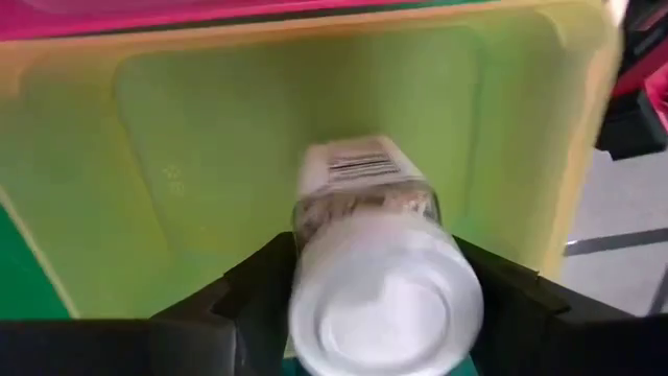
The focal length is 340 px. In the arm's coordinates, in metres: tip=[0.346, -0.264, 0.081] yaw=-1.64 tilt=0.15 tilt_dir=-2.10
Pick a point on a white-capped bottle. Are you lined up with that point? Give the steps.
White-capped bottle: at (367, 198)
Going straight down, the gripper lands at: (369, 247)
Gap right in the image ≈ -0.004 m
Gap up in the image ≈ 0.024 m
Image right, in the arm's axes = (cos(yaw), sin(yaw)) = (cos(-1.64), sin(-1.64)) = (-0.069, -0.998)
Image up, in the arm's axes = (-sin(yaw), cos(yaw)) = (0.998, -0.069)
Move = gap right × image right + gap up × image up = -0.004 × (-0.069, -0.998) + 0.024 × (0.998, -0.069) = (0.024, 0.002) m
Target = tip + move = (0.346, -0.264) + (0.024, 0.002) = (0.370, -0.262) m
Length of the move = √(0.024² + 0.002²) = 0.024 m
Lined up (within 0.02 m)? 0.024 ≥ 0.02, so no
